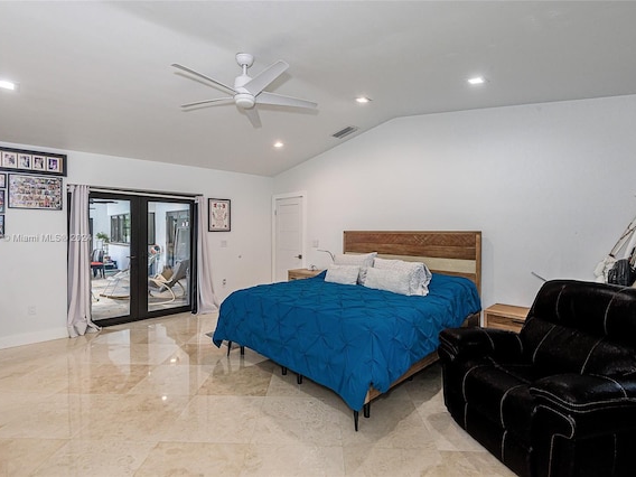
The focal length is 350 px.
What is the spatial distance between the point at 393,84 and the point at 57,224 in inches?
174

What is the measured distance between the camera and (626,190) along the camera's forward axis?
10.8 feet

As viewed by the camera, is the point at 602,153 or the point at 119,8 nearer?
the point at 119,8

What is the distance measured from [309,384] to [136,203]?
3.80 m

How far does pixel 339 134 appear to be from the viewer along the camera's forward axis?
198 inches

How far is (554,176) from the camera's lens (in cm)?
363

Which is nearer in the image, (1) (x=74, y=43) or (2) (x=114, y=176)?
(1) (x=74, y=43)

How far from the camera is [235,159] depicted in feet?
18.1

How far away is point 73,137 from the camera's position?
400 cm

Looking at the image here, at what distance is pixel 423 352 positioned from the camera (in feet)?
9.30

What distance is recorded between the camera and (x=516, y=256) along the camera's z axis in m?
3.87

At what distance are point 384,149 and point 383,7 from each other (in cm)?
282

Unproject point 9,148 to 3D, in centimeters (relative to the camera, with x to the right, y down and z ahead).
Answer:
(-364, -106, 396)

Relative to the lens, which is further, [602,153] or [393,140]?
[393,140]

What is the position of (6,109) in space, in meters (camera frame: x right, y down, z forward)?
(-3.00, -1.24, 3.23)

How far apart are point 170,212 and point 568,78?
17.3 ft

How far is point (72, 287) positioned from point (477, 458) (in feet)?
15.9

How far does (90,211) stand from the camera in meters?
4.70

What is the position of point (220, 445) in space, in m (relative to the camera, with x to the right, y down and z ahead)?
(-0.64, 1.35, 2.24)

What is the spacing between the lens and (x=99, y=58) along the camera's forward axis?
259 centimetres

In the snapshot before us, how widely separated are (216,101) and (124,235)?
332 centimetres

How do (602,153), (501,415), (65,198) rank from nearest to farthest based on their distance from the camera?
(501,415)
(602,153)
(65,198)

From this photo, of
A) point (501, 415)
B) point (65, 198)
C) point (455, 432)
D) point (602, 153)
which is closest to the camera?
point (501, 415)
